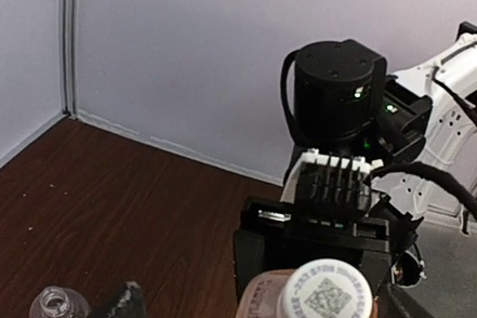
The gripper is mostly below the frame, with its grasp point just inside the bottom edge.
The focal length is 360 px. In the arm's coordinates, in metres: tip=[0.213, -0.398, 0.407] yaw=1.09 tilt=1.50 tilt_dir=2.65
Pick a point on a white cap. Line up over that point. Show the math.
White cap: at (326, 300)
Where the gripper would land: below the image
Gap right in the image ≈ 0.022 m
Gap up in the image ≈ 0.007 m
Image right, in the arm's axes = (cos(yaw), sin(yaw)) = (cos(1.09), sin(1.09)) = (0.462, 0.887)
Image up, in the arm's axes = (-sin(yaw), cos(yaw)) = (-0.887, 0.462)
Move = gap right * image right + gap up * image up = 0.022 * (0.462, 0.887) + 0.007 * (-0.887, 0.462) = (0.004, 0.023) m
Target = tip + move = (0.213, -0.398) + (0.004, 0.023) = (0.217, -0.375) m
Length of the move = sqrt(0.004^2 + 0.023^2) = 0.023 m
Already lined up (within 0.02 m)? 0.023 >= 0.02, so no
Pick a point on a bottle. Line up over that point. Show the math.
Bottle: at (58, 308)
Where the gripper would land: below the image
Gap right in the image ≈ -0.150 m
Gap up in the image ≈ 0.097 m
Image right, in the arm's axes = (cos(yaw), sin(yaw)) = (cos(1.09), sin(1.09)) = (0.462, 0.887)
Image up, in the arm's axes = (-sin(yaw), cos(yaw)) = (-0.887, 0.462)
Move = gap right * image right + gap up * image up = -0.150 * (0.462, 0.887) + 0.097 * (-0.887, 0.462) = (-0.155, -0.088) m
Target = tip + move = (0.213, -0.398) + (-0.155, -0.088) = (0.058, -0.486) m
Length of the move = sqrt((-0.155)^2 + (-0.088)^2) = 0.178 m
Already lined up (within 0.02 m)? 0.178 >= 0.02, so no
